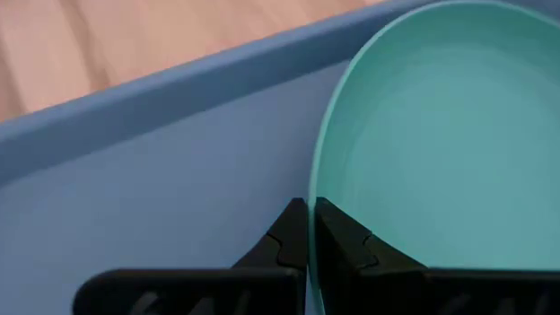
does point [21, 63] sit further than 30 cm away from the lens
No.
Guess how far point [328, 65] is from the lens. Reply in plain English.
Roughly 18.6 cm from the viewpoint.
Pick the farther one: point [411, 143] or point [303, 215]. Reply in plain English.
Point [411, 143] is more distant.
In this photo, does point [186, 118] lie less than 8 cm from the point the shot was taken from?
No.
